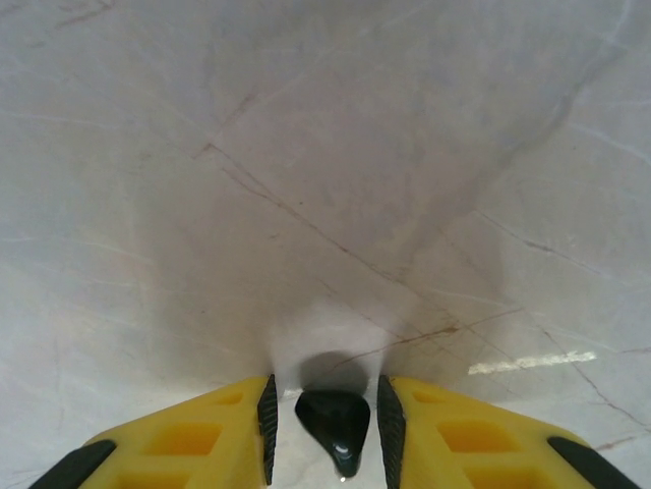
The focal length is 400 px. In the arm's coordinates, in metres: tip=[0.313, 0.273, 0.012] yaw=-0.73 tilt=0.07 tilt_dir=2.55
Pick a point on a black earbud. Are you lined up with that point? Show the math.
Black earbud: pixel (335, 429)
Spot straight below the gripper: (327, 396)
Offset right in the image ~ 0.003 m
Offset up in the image ~ -0.002 m
Image right, in the arm's axes = (cos(yaw), sin(yaw)) = (cos(-0.73), sin(-0.73)) = (0.745, -0.667)
Image up, in the arm's axes = (-sin(yaw), cos(yaw)) = (0.667, 0.745)
Move = offset right * image right + offset up * image up = 0.003 * (0.745, -0.667) + (-0.002) * (0.667, 0.745) = (0.001, -0.003) m
New position = tip + move = (0.313, 0.273) + (0.001, -0.003) = (0.314, 0.270) m
Distance to move = sqrt(0.001**2 + (-0.003)**2) = 0.003 m
Lined up (within 0.02 m)? 0.003 < 0.02, so yes
